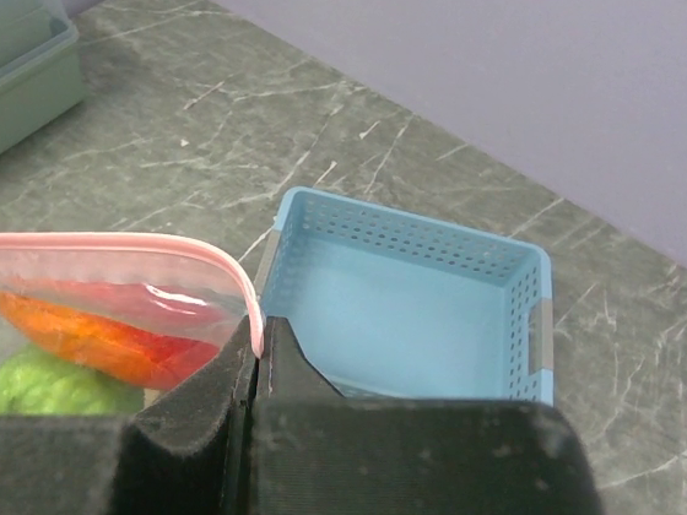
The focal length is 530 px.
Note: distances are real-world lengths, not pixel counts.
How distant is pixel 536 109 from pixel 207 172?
0.43 meters

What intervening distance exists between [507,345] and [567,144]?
28.4 cm

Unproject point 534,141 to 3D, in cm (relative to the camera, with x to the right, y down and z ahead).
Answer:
(25.2, -15.5, 74.1)

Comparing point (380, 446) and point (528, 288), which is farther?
point (528, 288)

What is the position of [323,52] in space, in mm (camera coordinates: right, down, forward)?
(-34, -323, 838)

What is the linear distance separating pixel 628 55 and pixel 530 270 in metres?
0.25

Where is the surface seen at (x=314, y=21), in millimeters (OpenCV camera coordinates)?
(-46, -360, 810)

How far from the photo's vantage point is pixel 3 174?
0.64m

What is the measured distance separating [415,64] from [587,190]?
28.9 centimetres

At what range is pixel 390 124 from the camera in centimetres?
79.3

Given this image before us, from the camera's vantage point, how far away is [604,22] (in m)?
0.60

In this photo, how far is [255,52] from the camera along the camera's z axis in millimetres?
834

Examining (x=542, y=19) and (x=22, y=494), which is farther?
(x=542, y=19)

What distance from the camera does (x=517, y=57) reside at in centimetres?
67.6

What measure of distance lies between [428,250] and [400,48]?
30.9 cm

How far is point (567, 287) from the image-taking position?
0.69m

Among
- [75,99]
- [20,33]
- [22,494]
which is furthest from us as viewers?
[75,99]

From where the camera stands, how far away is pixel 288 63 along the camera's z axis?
0.83m

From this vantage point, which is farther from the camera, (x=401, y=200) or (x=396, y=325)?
(x=401, y=200)

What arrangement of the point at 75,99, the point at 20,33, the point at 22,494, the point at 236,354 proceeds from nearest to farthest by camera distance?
1. the point at 22,494
2. the point at 236,354
3. the point at 20,33
4. the point at 75,99

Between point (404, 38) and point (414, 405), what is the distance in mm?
779

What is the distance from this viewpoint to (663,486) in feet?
1.89

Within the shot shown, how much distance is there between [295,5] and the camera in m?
0.81
